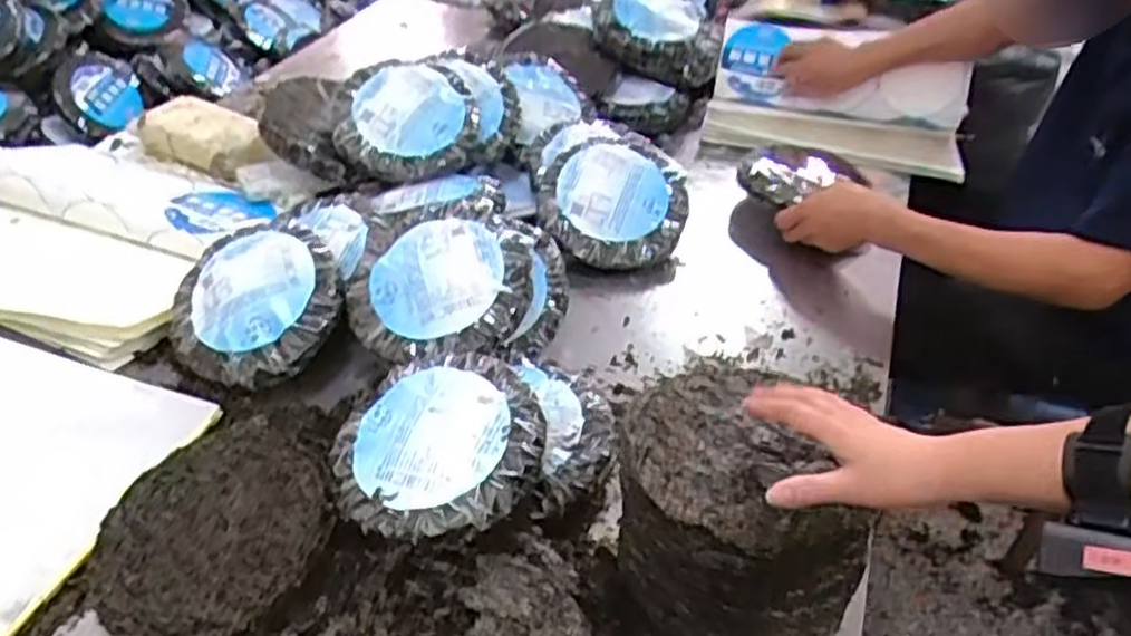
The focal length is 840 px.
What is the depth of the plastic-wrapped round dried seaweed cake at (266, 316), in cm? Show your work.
Endpoints: (173, 306), (341, 306)
True size: about 18.8 cm
Apparent size = 341 - 173 = 168 px
Distance = focal length * true size / apparent size = 840 * 18.8 / 168 = 94.0 cm
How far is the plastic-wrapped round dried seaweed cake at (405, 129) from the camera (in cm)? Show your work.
Endpoints: (332, 123), (478, 123)
True size: about 19.9 cm
Apparent size = 478 - 332 = 146 px
Distance = focal length * true size / apparent size = 840 * 19.9 / 146 = 114.5 cm
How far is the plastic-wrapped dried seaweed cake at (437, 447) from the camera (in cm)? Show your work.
Endpoints: (331, 448), (543, 448)
True size: about 20.2 cm
Apparent size = 543 - 331 = 212 px
Distance = focal length * true size / apparent size = 840 * 20.2 / 212 = 80.0 cm
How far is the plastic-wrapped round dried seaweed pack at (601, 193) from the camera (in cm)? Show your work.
Endpoints: (535, 201), (689, 201)
True size: about 20.9 cm
Apparent size = 689 - 535 = 154 px
Distance = focal length * true size / apparent size = 840 * 20.9 / 154 = 114.0 cm
